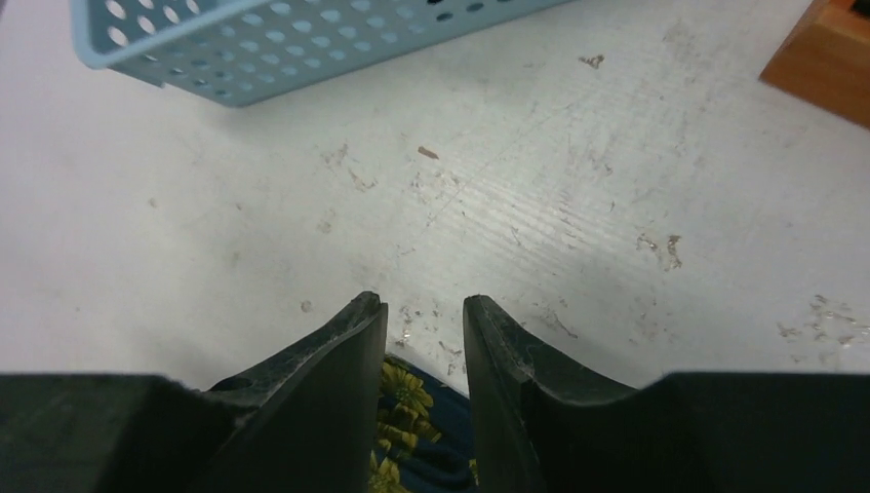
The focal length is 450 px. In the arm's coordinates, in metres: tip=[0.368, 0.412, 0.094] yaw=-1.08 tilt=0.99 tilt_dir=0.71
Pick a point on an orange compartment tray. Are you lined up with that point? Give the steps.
Orange compartment tray: at (831, 51)
Where the gripper would land if lowered vertically: (475, 295)
Error right in the image ≈ 0.137 m
Error up in the image ≈ 0.086 m
Image right, in the arm's axes = (cos(yaw), sin(yaw)) = (cos(-1.08), sin(-1.08)) = (0.471, -0.882)
Image up, in the arm's axes = (-sin(yaw), cos(yaw)) = (0.882, 0.471)
Move = error right × image right + error up × image up = 0.137 × (0.471, -0.882) + 0.086 × (0.882, 0.471) = (0.140, -0.080) m
Target = tip + move = (0.368, 0.412) + (0.140, -0.080) = (0.508, 0.332) m
Length of the move = √(0.140² + (-0.080)²) = 0.161 m
Lined up (within 0.02 m)? 0.161 ≥ 0.02, so no
